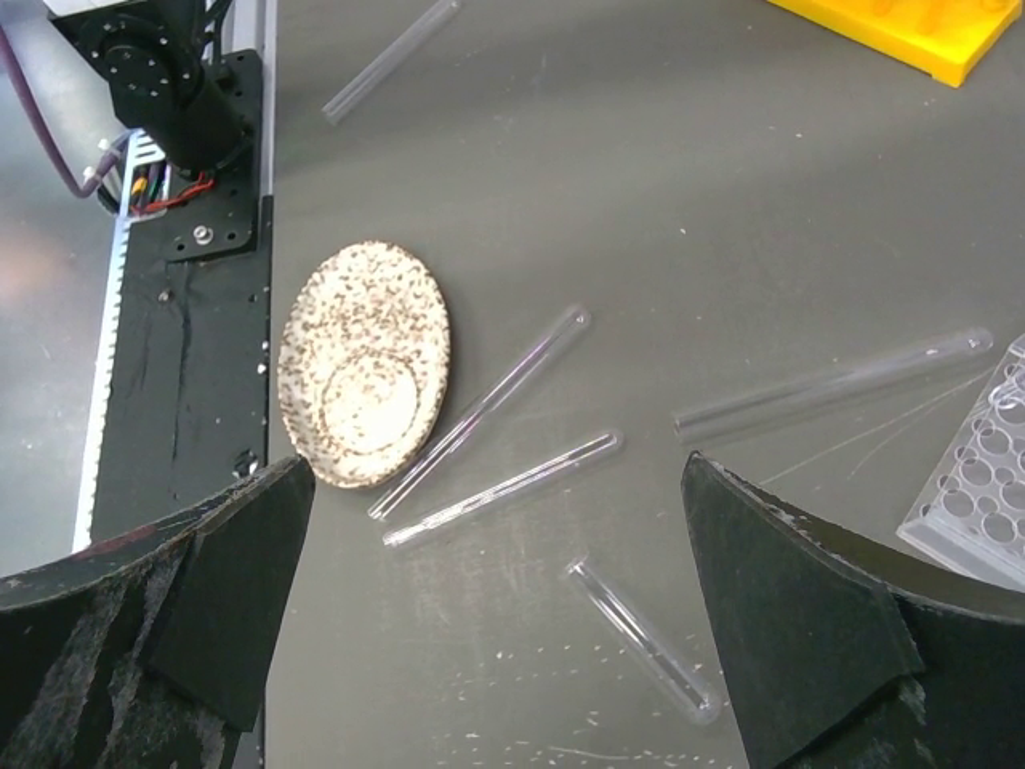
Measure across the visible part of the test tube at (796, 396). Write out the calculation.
Actual size ≈ 18.5 cm
Opposite edges: (676, 431), (992, 340)
Apparent size = √((992 - 676)² + (431 - 340)²) = 329 px
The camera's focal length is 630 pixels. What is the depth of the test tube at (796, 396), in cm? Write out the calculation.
Distance = focal length × actual size / apparent size = 630 × 18.5 / 329 = 35.4 cm
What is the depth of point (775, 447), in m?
0.35
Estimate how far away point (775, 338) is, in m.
0.37
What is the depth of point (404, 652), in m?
0.34
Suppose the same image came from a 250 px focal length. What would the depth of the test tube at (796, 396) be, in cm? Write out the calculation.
Distance = focal length × actual size / apparent size = 250 × 18.5 / 329 = 14.1 cm
